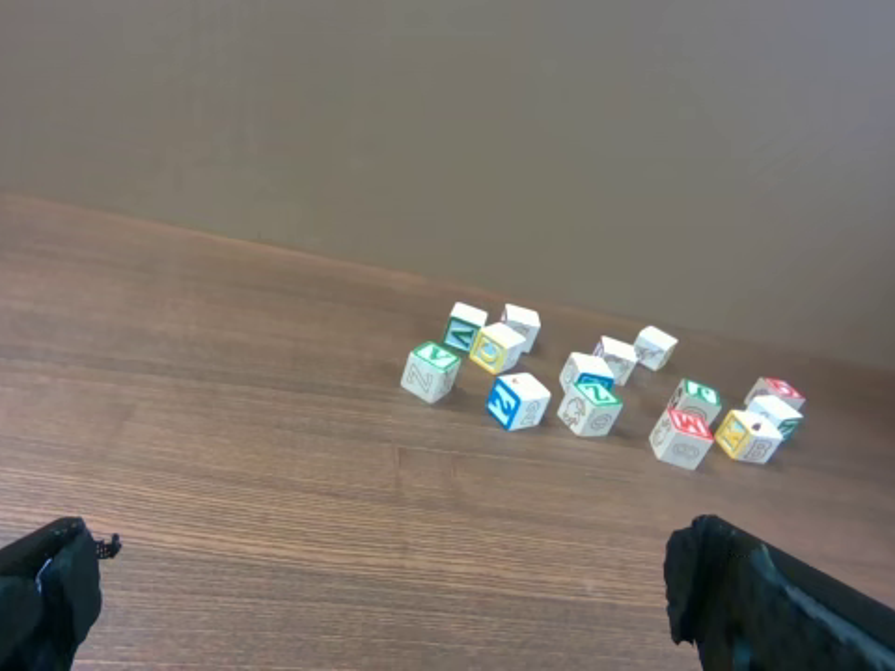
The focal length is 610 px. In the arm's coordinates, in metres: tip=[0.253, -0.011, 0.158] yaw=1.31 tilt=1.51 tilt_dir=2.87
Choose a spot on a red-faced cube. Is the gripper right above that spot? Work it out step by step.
Red-faced cube: at (679, 438)
Where the gripper would land: below the image
Error right in the image: about 0.256 m
Error up in the image: about 0.283 m
Image right, in the arm's axes = (cos(yaw), sin(yaw)) = (cos(1.31), sin(1.31)) = (0.258, 0.966)
Image up, in the arm's axes = (-sin(yaw), cos(yaw)) = (-0.966, 0.258)
Move = error right * image right + error up * image up = 0.256 * (0.258, 0.966) + 0.283 * (-0.966, 0.258) = (-0.207, 0.320) m
Target = tip + move = (0.253, -0.011) + (-0.207, 0.320) = (0.046, 0.309) m
Length of the move = sqrt((-0.207)^2 + 0.320^2) = 0.381 m
Lined up (within 0.02 m)? 0.381 >= 0.02, so no
